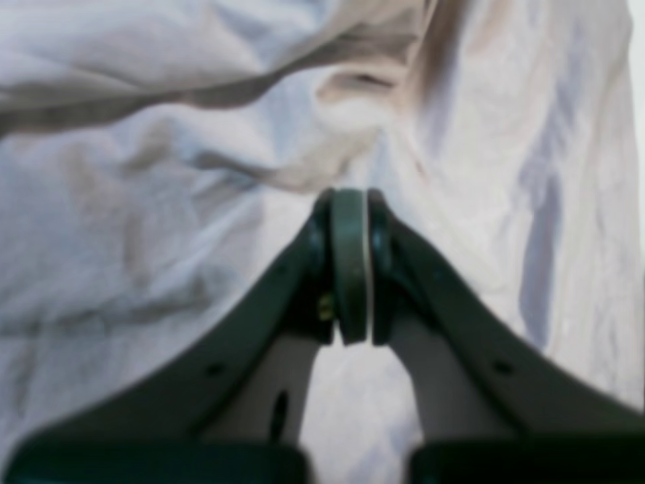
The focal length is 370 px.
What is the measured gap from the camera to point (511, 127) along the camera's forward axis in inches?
7.00

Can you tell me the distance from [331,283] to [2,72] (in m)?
0.15

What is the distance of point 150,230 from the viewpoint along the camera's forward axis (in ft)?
0.55

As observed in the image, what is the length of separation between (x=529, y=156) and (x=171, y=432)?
0.19 m

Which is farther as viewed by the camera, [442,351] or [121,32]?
[121,32]

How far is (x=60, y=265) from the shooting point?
16.4cm

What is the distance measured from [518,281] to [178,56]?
0.623 ft

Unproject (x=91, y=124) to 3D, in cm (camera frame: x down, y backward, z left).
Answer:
(-4.8, -16.2, 9.4)

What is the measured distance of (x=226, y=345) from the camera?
0.07 m

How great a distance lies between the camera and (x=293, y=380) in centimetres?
8.2

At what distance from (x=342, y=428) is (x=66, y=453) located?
0.537ft

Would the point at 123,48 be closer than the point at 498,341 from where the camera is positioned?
No

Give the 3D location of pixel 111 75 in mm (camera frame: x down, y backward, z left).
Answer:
(-66, -157, 83)

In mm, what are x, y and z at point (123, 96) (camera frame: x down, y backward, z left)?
(-60, -162, 81)

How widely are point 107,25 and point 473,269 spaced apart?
19.0 cm

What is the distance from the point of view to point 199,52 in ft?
0.52

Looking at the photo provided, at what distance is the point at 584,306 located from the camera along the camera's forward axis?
0.19m

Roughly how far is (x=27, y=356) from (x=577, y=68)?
0.950 ft

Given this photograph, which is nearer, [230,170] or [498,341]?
[498,341]

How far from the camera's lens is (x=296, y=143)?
16.7 centimetres

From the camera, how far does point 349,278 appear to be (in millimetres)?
91
